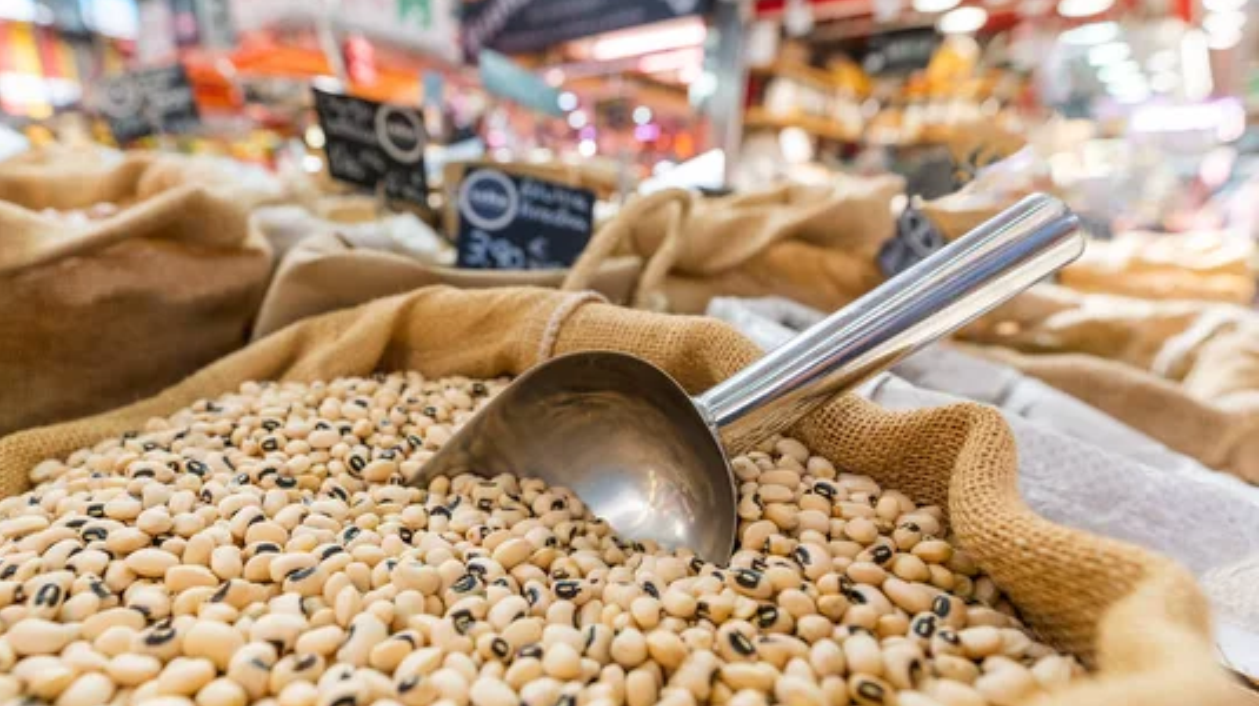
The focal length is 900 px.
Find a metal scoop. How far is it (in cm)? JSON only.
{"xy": [678, 431], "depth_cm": 28.1}
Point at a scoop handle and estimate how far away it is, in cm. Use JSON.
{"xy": [904, 314], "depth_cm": 25.7}
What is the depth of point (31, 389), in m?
0.394
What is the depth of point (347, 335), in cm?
39.6
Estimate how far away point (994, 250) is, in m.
0.257
